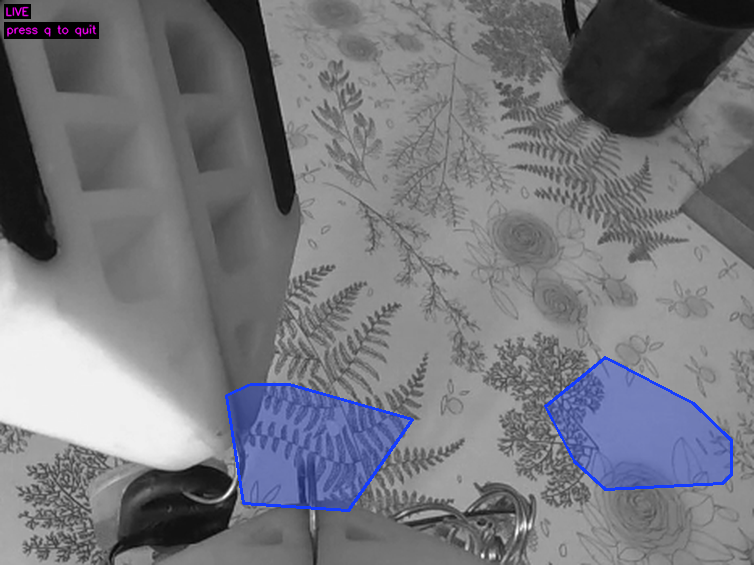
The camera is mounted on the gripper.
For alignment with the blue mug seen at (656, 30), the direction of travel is right.
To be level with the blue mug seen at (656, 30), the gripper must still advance 12 inches.
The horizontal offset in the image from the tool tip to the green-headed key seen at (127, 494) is 1 inch to the left.
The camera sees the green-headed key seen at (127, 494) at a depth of 4 inches.
